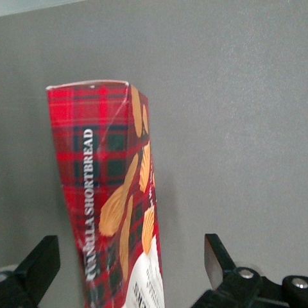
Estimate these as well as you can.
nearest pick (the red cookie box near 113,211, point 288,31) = The red cookie box near 113,211
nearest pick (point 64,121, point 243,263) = Point 64,121
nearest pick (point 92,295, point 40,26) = Point 92,295
